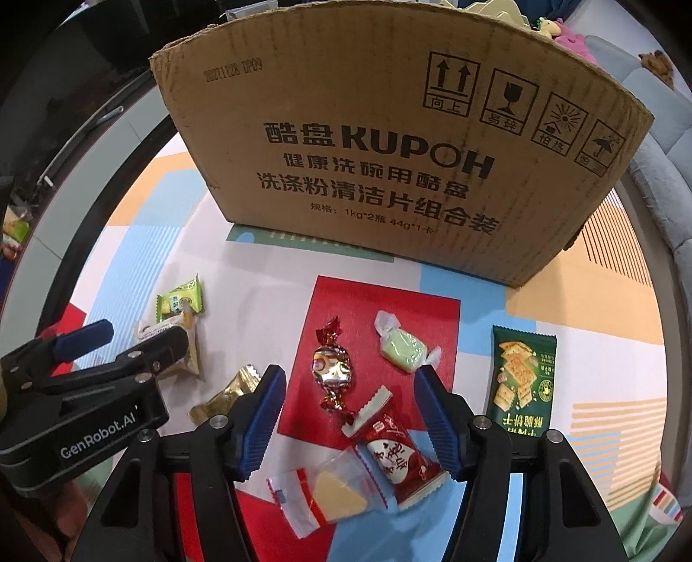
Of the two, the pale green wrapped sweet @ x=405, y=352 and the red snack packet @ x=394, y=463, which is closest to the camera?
the red snack packet
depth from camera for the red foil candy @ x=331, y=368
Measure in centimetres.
13.7 centimetres
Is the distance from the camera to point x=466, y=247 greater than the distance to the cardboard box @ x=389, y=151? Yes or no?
yes
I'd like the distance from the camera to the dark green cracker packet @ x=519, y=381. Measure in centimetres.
13.0 centimetres
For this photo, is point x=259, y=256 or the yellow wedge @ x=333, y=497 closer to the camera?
the yellow wedge @ x=333, y=497
